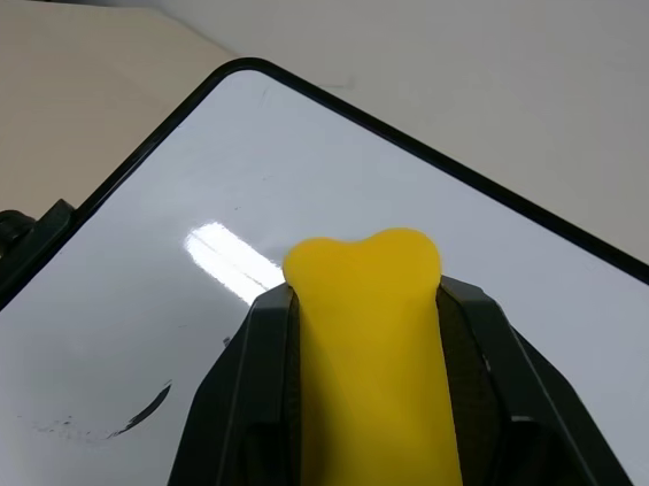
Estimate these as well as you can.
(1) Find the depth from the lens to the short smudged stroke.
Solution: 110 mm
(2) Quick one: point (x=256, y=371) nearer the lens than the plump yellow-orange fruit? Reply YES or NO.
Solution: I can't find the plump yellow-orange fruit in this picture.
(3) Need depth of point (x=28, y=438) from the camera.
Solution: 109 mm
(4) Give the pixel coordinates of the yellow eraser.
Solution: (x=370, y=347)
